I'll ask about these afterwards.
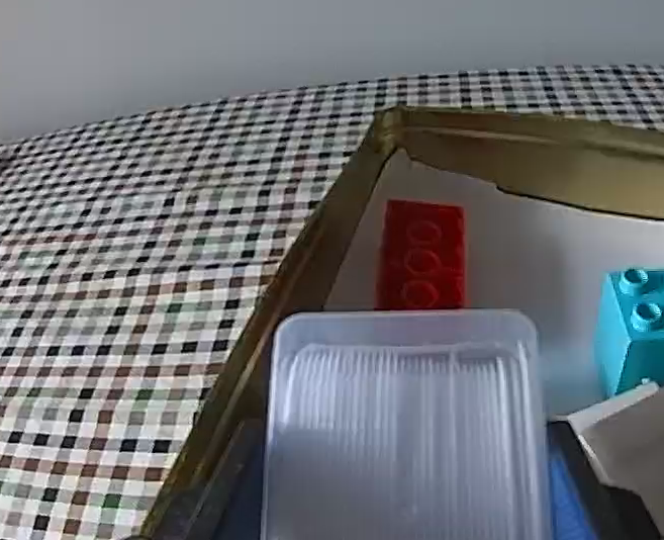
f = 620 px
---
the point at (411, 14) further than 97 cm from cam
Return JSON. {"answer": false}
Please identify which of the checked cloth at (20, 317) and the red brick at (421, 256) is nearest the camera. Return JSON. {"answer": "red brick"}
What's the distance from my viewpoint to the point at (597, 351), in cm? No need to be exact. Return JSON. {"answer_cm": 20}
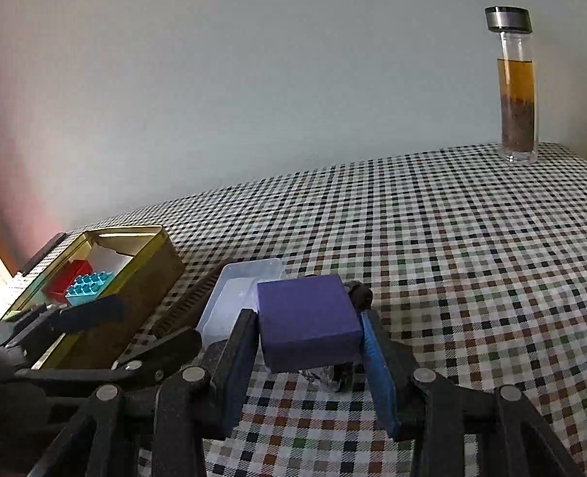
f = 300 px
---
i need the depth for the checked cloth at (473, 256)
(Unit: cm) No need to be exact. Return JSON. {"answer_cm": 21}
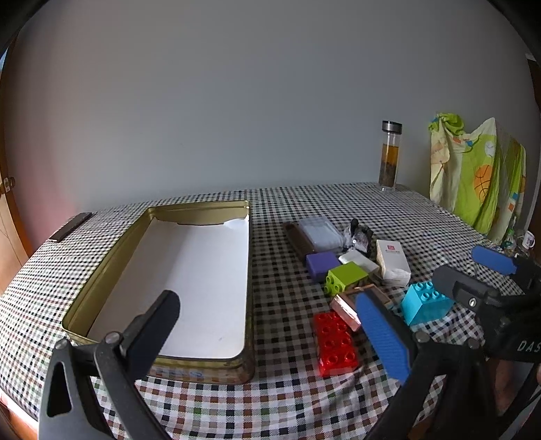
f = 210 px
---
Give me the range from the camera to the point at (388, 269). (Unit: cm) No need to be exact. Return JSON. {"answer_cm": 23}
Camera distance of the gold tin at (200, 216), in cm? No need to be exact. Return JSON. {"answer_cm": 37}
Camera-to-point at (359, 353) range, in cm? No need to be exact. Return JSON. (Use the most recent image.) {"answer_cm": 16}
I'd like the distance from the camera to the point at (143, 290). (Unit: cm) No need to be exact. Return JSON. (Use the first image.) {"answer_cm": 28}
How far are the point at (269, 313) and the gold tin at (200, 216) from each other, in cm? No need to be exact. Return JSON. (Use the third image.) {"answer_cm": 23}
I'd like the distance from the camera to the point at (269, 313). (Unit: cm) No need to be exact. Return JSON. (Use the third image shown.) {"answer_cm": 21}
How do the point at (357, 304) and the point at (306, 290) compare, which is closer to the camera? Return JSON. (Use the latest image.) {"answer": "point at (357, 304)"}
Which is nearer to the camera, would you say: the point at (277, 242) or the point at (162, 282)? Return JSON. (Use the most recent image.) {"answer": "point at (162, 282)"}
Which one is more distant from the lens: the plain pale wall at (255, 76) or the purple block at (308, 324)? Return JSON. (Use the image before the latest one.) {"answer": "plain pale wall"}
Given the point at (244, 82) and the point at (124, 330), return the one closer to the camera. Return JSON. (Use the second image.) {"answer": "point at (124, 330)"}
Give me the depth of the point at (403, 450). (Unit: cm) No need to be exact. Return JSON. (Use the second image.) {"answer_cm": 11}
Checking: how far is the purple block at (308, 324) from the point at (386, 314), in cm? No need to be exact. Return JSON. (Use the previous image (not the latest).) {"answer_cm": 11}
